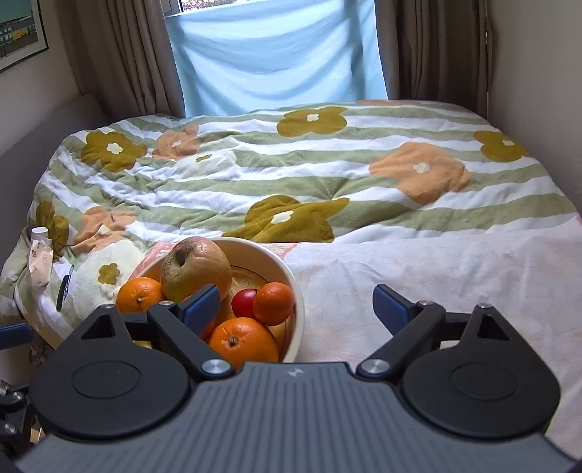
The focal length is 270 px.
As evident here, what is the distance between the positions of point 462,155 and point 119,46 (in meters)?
1.65

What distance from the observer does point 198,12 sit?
1.03 metres

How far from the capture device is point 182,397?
4.4 centimetres

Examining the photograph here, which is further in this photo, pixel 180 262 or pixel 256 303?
pixel 180 262

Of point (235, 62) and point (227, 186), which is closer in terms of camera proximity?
point (227, 186)

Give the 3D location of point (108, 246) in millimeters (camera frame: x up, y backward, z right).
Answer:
(-60, -631, -524)

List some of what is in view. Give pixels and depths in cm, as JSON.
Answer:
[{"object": "striped floral quilt", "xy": [327, 175], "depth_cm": 73.1}]

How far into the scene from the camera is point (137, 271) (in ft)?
1.01

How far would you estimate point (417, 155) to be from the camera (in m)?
0.73

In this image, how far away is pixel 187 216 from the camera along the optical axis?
0.71 meters

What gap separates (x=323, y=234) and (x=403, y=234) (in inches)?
6.87

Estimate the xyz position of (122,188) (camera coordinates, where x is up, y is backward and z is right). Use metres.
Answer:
(0.137, -0.862, -0.644)

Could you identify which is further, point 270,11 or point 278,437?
point 270,11

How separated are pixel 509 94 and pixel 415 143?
2.153 ft

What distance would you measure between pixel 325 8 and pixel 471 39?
743mm

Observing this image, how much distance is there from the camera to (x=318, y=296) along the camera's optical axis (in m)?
0.26

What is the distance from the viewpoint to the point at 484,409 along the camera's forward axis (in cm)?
3.5

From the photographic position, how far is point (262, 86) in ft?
4.35
